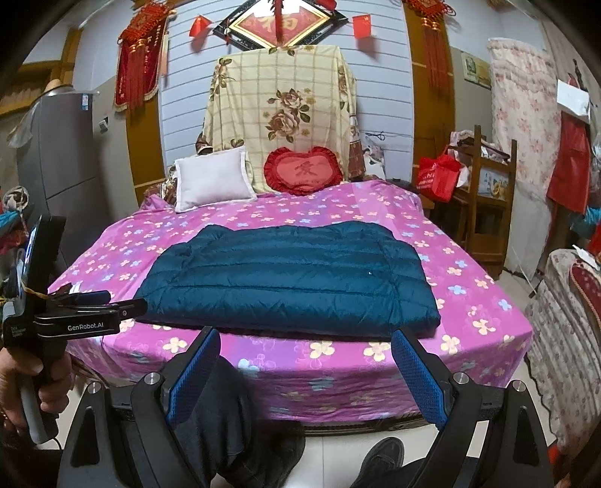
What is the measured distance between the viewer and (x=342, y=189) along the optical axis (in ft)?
3.861

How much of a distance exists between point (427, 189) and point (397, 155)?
33.6 centimetres

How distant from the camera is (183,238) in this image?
0.721 metres

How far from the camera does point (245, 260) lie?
400 millimetres

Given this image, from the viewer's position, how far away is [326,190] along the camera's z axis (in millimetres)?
1210

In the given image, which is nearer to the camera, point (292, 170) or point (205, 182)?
point (205, 182)

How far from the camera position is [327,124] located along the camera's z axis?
3.949 feet

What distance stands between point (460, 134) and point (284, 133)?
1.088 meters

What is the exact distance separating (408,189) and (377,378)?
4.441 feet

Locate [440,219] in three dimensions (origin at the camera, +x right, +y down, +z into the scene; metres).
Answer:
(0.893, -0.307, 1.283)

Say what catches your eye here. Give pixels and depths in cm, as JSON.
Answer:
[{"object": "wooden rack", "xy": [485, 203], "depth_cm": 98.2}, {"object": "red bag", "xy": [438, 178], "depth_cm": 112.4}, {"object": "white pillow", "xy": [212, 182], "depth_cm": 108.2}, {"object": "red heart cushion", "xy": [302, 171], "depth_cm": 127.0}]

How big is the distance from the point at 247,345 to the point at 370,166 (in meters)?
1.377

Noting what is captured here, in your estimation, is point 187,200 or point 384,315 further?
point 187,200

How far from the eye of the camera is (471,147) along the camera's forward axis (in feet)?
2.962

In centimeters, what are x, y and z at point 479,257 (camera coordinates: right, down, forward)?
(102.7, -5.1, 105.3)

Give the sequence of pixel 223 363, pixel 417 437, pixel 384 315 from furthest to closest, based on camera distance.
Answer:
pixel 417 437 > pixel 384 315 > pixel 223 363

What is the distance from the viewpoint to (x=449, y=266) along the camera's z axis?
1.676 ft

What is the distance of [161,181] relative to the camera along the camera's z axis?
1.408m
